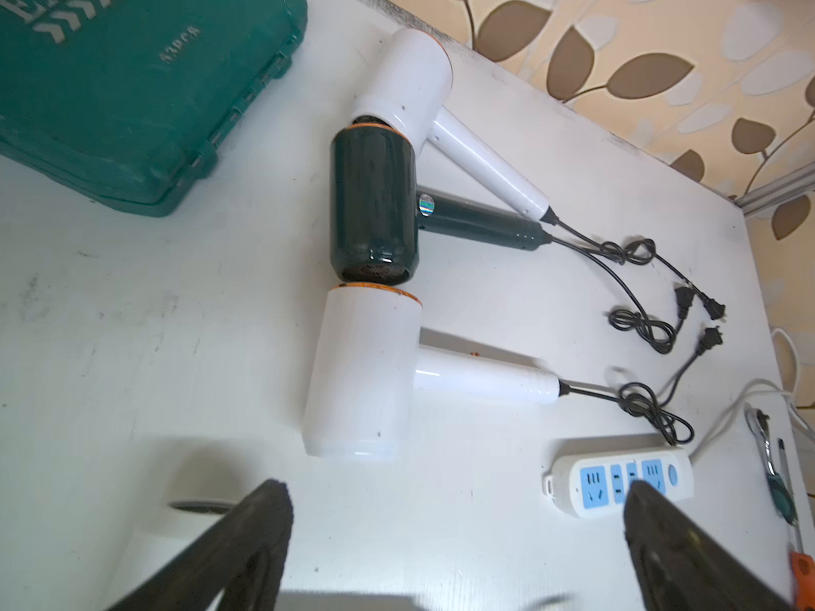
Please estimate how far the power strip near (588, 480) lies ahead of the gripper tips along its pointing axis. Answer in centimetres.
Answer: 16.3 cm ahead.
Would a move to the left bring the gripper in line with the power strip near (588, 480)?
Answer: No.
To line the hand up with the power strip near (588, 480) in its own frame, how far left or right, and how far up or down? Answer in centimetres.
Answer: It's 13.0 cm right and 20.8 cm down.
